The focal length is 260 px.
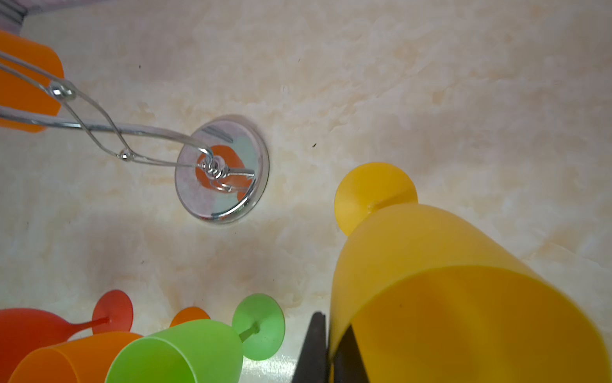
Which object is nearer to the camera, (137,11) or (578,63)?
(578,63)

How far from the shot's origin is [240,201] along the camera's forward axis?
0.373 metres

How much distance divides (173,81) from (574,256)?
608mm

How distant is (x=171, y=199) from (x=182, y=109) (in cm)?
14.2

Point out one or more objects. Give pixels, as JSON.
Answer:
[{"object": "yellow wine glass", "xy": [441, 287]}]

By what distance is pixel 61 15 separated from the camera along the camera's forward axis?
1.939 ft

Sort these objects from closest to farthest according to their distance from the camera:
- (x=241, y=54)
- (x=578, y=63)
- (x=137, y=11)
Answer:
1. (x=578, y=63)
2. (x=241, y=54)
3. (x=137, y=11)

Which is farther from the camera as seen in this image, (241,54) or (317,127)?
(241,54)

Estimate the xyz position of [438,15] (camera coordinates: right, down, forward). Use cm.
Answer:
(18.7, -23.3, 34.4)

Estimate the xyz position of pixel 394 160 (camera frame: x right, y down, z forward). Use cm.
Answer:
(11.7, -3.8, 33.4)

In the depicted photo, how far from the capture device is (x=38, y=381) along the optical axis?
257 millimetres

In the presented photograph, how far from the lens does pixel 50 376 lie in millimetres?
264

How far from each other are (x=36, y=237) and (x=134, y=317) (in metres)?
0.255

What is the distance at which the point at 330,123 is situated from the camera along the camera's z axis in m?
0.369

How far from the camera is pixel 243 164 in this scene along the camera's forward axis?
1.250 ft

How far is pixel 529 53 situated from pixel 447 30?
0.341ft

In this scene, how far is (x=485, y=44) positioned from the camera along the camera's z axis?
319 millimetres

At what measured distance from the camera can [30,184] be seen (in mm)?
531
